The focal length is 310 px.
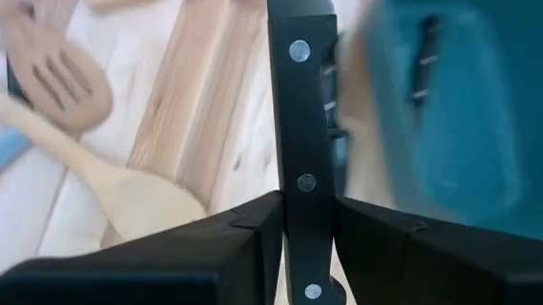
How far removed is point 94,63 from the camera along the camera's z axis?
284mm

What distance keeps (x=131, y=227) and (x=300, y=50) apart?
0.776 feet

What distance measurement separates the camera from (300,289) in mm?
104

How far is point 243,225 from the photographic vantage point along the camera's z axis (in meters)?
0.06

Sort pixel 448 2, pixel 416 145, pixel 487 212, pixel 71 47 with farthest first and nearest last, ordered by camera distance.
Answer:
pixel 448 2 > pixel 487 212 > pixel 71 47 > pixel 416 145

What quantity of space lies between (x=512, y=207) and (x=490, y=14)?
207mm

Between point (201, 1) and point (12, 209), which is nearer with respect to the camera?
point (12, 209)

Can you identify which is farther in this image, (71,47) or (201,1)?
(201,1)

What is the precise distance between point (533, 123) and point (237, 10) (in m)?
0.32

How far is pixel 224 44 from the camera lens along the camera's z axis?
0.996ft

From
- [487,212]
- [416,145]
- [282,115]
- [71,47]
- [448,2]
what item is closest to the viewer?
[282,115]

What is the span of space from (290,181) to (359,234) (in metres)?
0.03

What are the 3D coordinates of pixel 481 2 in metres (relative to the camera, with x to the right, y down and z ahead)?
(0.227, -0.162, 0.323)

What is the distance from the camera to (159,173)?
276 millimetres

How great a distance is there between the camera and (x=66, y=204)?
263 millimetres

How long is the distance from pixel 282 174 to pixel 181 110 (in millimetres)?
215

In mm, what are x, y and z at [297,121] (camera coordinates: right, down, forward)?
(8, -9, 93)

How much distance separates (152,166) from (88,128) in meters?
0.06

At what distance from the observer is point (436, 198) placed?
30.2 centimetres

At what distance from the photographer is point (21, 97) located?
27.0 cm

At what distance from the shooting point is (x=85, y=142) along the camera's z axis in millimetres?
273

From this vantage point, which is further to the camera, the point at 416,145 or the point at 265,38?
the point at 265,38

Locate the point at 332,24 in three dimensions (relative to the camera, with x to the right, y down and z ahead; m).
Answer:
(0.018, -0.037, 0.089)
